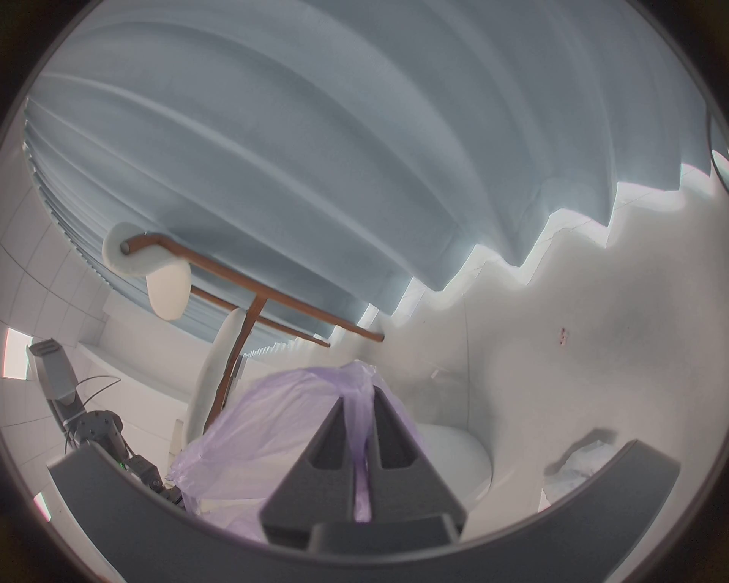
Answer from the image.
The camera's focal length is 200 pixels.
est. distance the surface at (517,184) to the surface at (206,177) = 61.0 cm
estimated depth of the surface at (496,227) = 31.0 cm
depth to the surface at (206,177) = 30.7 cm
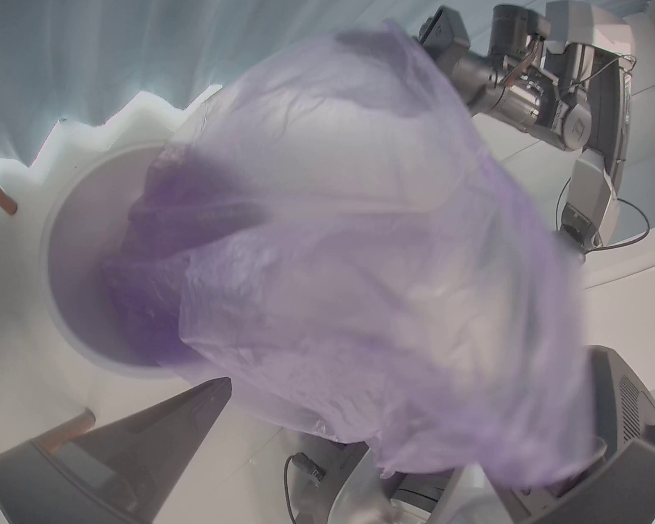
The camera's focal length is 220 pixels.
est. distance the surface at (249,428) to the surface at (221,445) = 6.9 cm
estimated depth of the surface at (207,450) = 30.8 cm
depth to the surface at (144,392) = 27.2 cm
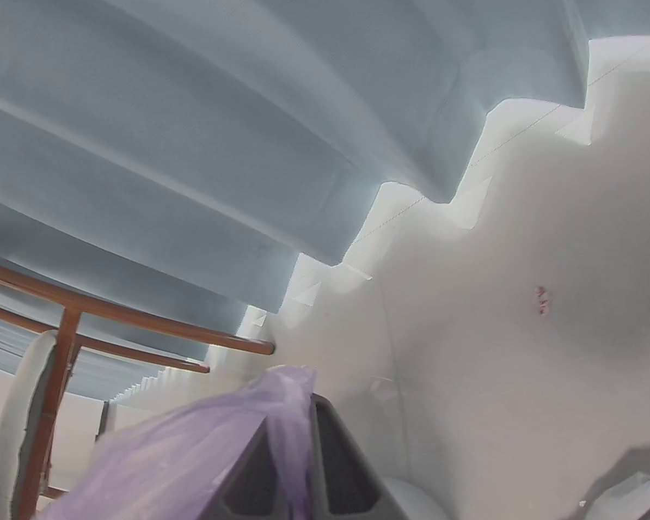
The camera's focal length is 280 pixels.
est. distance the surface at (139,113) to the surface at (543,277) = 47.4 cm
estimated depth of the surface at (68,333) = 34.4 cm
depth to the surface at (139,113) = 25.0 cm
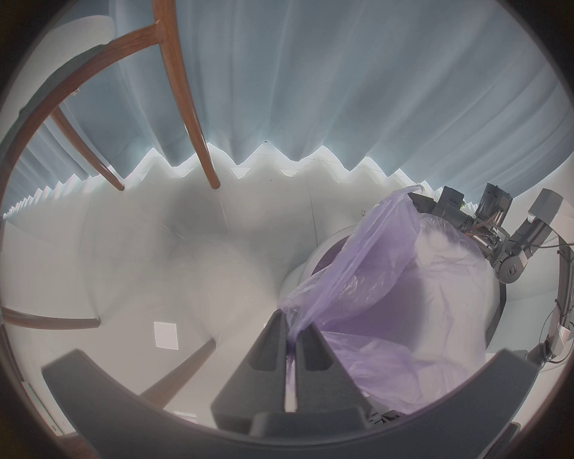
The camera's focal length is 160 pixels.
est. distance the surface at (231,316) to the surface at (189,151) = 49.1 cm
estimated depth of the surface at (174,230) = 37.6 cm
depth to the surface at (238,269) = 38.1 cm
